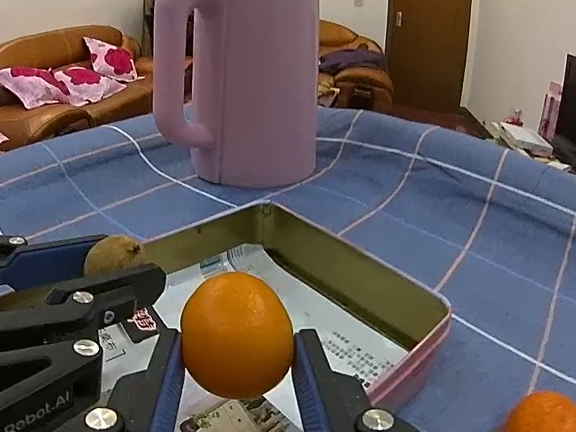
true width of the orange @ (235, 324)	0.031 metres
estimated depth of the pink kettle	0.386 metres
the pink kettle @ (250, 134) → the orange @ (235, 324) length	0.302 metres
